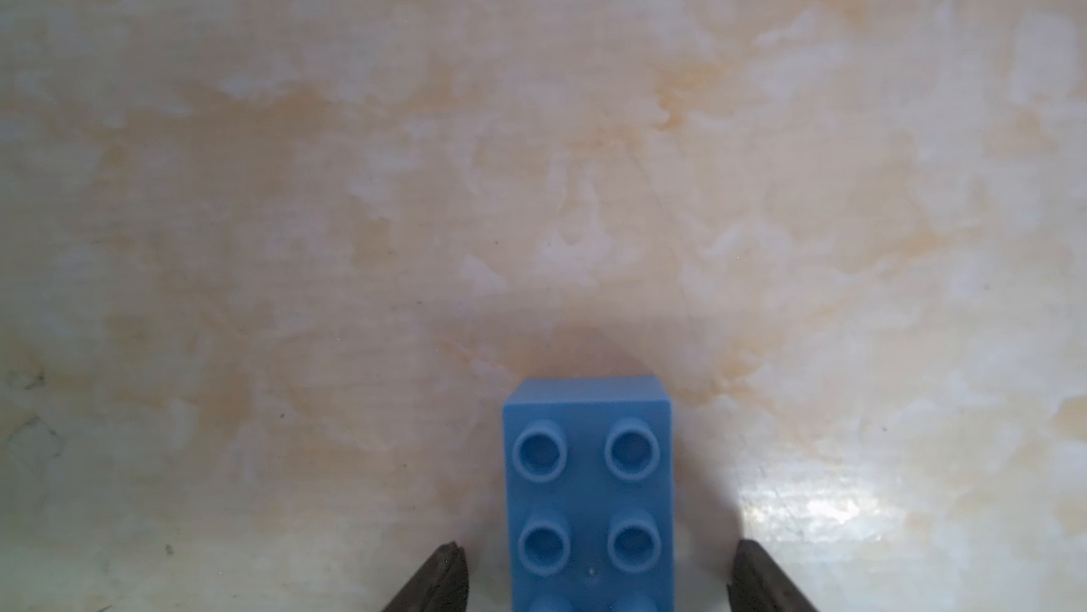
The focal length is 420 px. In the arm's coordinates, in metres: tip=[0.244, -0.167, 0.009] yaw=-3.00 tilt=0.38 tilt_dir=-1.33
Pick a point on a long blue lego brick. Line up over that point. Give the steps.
Long blue lego brick: pixel (587, 544)
Going straight down, the gripper lands at: (591, 569)
Gap right in the picture ≈ -0.001 m
Gap up in the picture ≈ 0.016 m
Picture right, in the arm's axes = (cos(yaw), sin(yaw)) = (cos(-3.00), sin(-3.00)) = (-0.990, -0.141)
Picture up, in the arm's axes = (-sin(yaw), cos(yaw)) = (0.141, -0.990)
Move = gap right · picture right + gap up · picture up = -0.001 · (-0.990, -0.141) + 0.016 · (0.141, -0.990) = (0.003, -0.016) m
Goal = tip + move = (0.244, -0.167) + (0.003, -0.016) = (0.247, -0.183) m
Length of the move = √(0.003² + (-0.016)²) = 0.016 m
Lined up before the move (within 0.02 m)? 0.016 < 0.02, so yes
